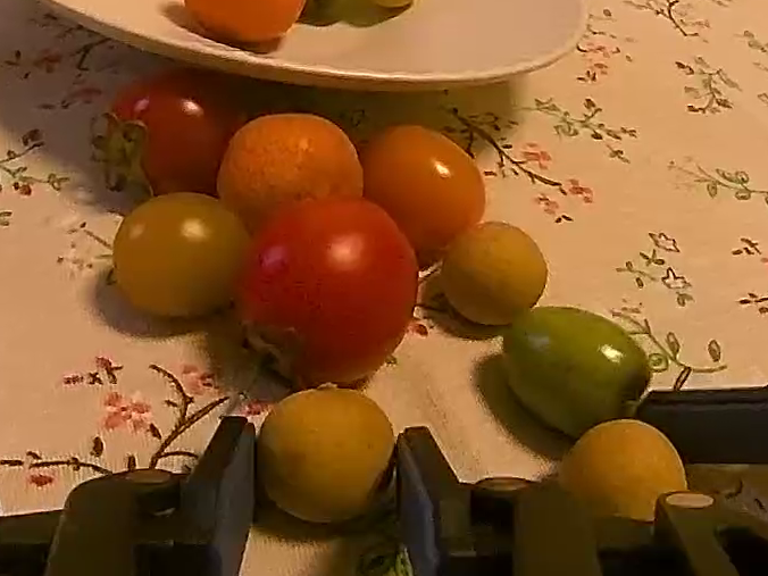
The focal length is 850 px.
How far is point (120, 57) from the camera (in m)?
0.268
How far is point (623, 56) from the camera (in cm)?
33.5
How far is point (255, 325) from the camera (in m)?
0.171
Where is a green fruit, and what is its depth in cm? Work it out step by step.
Pixel: (578, 372)
Opposite edges: (512, 324), (630, 408)
Apparent size = sqrt((630 - 512)^2 + (408 - 324)^2) = 145 px
Real size: about 3.2 cm
Distance from the camera = focal length * real size / apparent size = 850 * 3.2 / 145 = 18.8 cm
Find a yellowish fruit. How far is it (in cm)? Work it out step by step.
Pixel: (326, 443)
Opposite edges: (325, 387), (325, 523)
Apparent size = 523 - 387 = 136 px
Real size: about 2.5 cm
Distance from the camera = focal length * real size / apparent size = 850 * 2.5 / 136 = 15.6 cm
